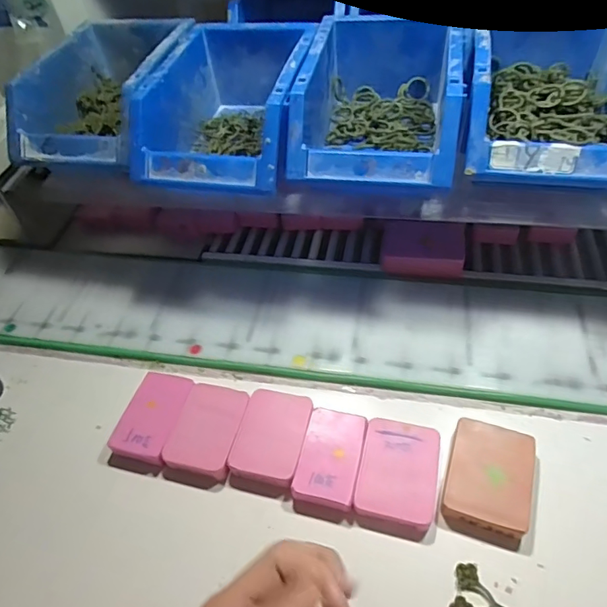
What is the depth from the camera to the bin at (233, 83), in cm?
41.7
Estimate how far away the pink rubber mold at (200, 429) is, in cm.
38.4
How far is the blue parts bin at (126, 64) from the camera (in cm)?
45.2
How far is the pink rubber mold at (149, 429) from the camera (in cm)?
39.3
